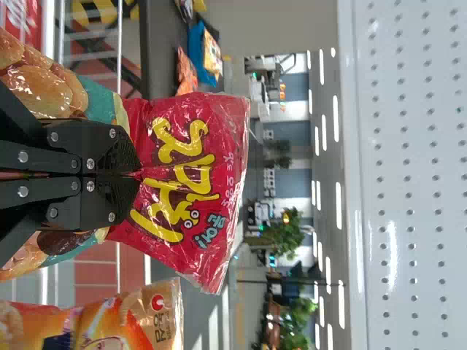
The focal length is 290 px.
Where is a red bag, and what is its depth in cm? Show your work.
Location: (190, 138)
Endpoints: (169, 265), (189, 94)
Span in the image = √((189 - 169)² + (265 - 94)²) = 172 px
Physical span ≈ 12.9 cm
Depth = focal length · physical span / span in the image = 290 · 12.9 / 172 = 21.8 cm
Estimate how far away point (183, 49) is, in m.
1.356
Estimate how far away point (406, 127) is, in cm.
27.8
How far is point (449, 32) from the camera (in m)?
0.277
